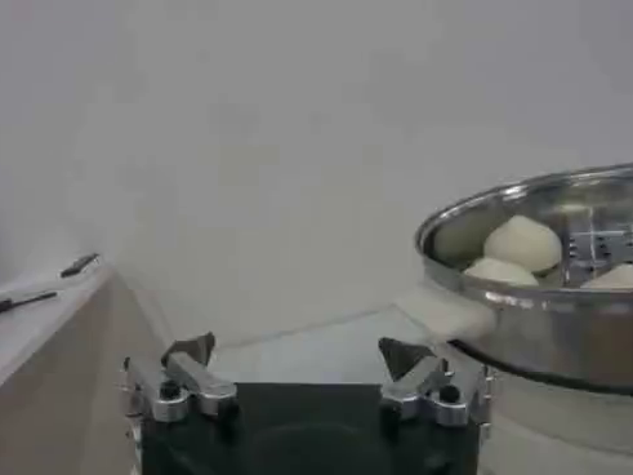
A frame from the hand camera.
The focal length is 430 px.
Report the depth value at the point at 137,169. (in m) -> 0.67 metres.
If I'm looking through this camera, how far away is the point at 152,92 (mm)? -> 639 millimetres.
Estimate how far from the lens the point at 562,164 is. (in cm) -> 70 centimetres.
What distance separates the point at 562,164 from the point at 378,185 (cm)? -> 29 centimetres.
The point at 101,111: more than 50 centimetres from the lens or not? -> Yes.
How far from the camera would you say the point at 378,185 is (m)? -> 0.70 metres.
